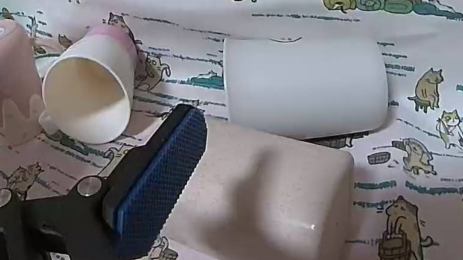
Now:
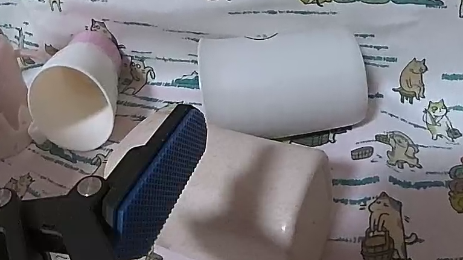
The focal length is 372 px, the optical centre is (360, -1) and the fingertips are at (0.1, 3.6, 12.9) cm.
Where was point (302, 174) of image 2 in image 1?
[331, 174]
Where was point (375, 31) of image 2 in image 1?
[395, 40]
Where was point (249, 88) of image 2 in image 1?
[274, 89]
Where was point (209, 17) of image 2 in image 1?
[232, 17]
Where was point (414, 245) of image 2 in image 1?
[429, 248]
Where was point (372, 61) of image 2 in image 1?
[390, 69]
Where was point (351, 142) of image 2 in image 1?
[367, 147]
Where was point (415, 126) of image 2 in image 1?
[429, 135]
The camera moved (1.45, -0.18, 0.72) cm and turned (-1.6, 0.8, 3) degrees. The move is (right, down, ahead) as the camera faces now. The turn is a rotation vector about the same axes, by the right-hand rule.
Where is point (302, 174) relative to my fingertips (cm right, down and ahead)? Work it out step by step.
Same point in image 1: (331, 174)
Lens distortion: too large to triangulate
Depth: about 15.1 cm
Right of the camera: about -2.6 cm
Down from the camera: about 7.8 cm
From the fingertips = (right, down, depth) - fingertips = (-2.6, 7.8, 15.1) - (0.1, 3.6, 12.9) = (-2.7, 4.2, 2.2) cm
Is that point where the fingertips would close? no
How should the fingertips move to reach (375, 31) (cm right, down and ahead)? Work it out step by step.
Same point in image 1: (395, 40)
Lens distortion: small
Corrected for the turn = (395, 40) rotated by (1.6, -0.8, -3) degrees = (392, 28)
Shift in x = 392 - 375 = 17 px
Pixels from centre = 392 - 360 = 32 px
Depth = (focal length * move right - pixels from centre * move ahead) / shift = (372 * 1.45 - 32 * 0.72) / 17 = (539.4 - 23.04) / 17 = 516.36 / 17 = 30.4 cm
Right of the camera = (x - centre x) * depth / focal length = (375 - 360) * 30.4 / 372 = 1.2 cm
Down from the camera = (y - centre y) * depth / focal length = (31 - (-1)) * 30.4 / 372 = 2.6 cm
From the fingertips = (right, down, depth) - fingertips = (1.2, 2.6, 30.4) - (0.1, 3.6, 12.9) = (1.1, -1.0, 17.5) cm
Is that point where the fingertips would close? no
